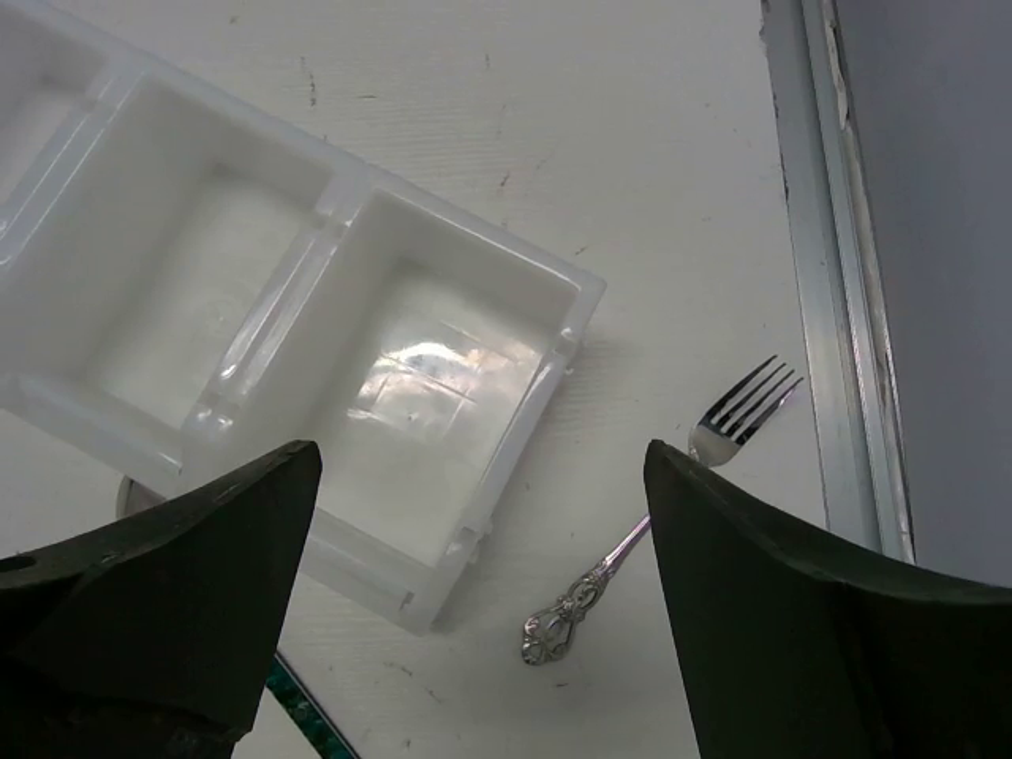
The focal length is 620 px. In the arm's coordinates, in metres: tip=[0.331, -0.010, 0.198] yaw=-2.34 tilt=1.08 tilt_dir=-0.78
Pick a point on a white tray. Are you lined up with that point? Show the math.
White tray: at (226, 291)
Where the gripper would land if it went straight down: (488, 479)
Error right in the picture ≈ -0.149 m
Error up in the picture ≈ 0.106 m
Picture right, in the arm's axes = (cos(yaw), sin(yaw)) = (cos(-2.34), sin(-2.34)) = (-0.696, -0.718)
Picture up, in the arm's axes = (-sin(yaw), cos(yaw)) = (0.718, -0.696)
Move = error right * picture right + error up * picture up = -0.149 * (-0.696, -0.718) + 0.106 * (0.718, -0.696) = (0.180, 0.033) m
Target = tip + move = (0.331, -0.010) + (0.180, 0.033) = (0.511, 0.023) m
Length of the move = sqrt(0.180^2 + 0.033^2) = 0.183 m
Lined up (within 0.02 m)? 0.183 >= 0.02, so no
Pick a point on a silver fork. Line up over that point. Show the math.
Silver fork: at (732, 419)
Where the gripper would land if it went straight down: (488, 479)
Error right in the picture ≈ 0.133 m
Error up in the picture ≈ 0.037 m
Picture right, in the arm's axes = (cos(yaw), sin(yaw)) = (cos(-2.34), sin(-2.34)) = (-0.696, -0.718)
Picture up, in the arm's axes = (-sin(yaw), cos(yaw)) = (0.718, -0.696)
Move = error right * picture right + error up * picture up = 0.133 * (-0.696, -0.718) + 0.037 * (0.718, -0.696) = (-0.066, -0.121) m
Target = tip + move = (0.331, -0.010) + (-0.066, -0.121) = (0.265, -0.131) m
Length of the move = sqrt((-0.066)^2 + (-0.121)^2) = 0.138 m
Lined up to begin with (within 0.02 m)? 0.138 >= 0.02, so no
